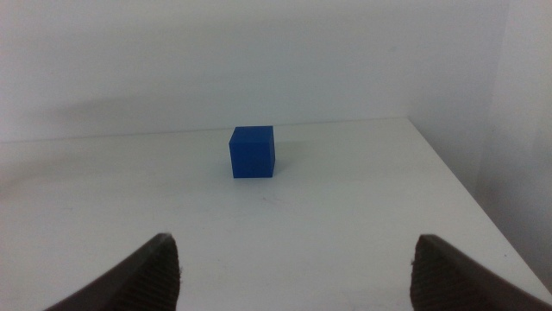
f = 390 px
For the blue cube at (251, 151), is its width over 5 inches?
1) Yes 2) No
2
